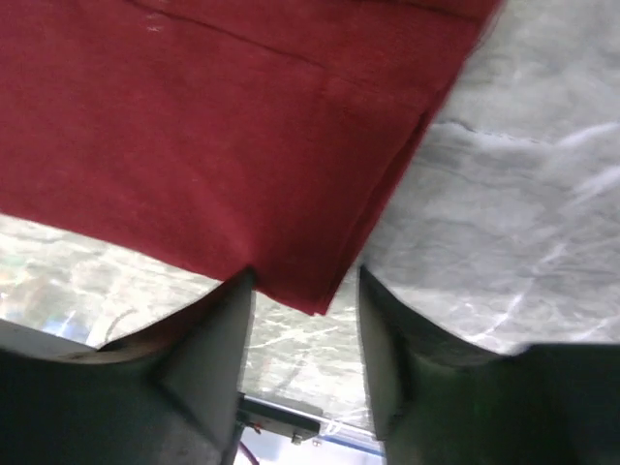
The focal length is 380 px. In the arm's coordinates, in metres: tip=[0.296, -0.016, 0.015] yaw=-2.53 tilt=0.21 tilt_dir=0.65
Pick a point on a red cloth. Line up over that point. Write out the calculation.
Red cloth: pixel (216, 138)
Going straight down, the gripper lands at: (304, 277)
Error right in the picture ≈ -0.023 m
Error up in the picture ≈ 0.061 m
Picture right, in the arm's axes = (cos(yaw), sin(yaw)) = (cos(-2.53), sin(-2.53)) = (-0.819, -0.574)
Picture up, in the arm's axes = (-sin(yaw), cos(yaw)) = (0.574, -0.819)
Move = error right × picture right + error up × picture up = -0.023 × (-0.819, -0.574) + 0.061 × (0.574, -0.819) = (0.054, -0.037) m
New position = tip + move = (0.296, -0.016) + (0.054, -0.037) = (0.350, -0.053) m
Distance to move = √(0.054² + (-0.037)²) = 0.065 m
Lined up to begin with (within 0.02 m)? 0.065 ≥ 0.02, so no
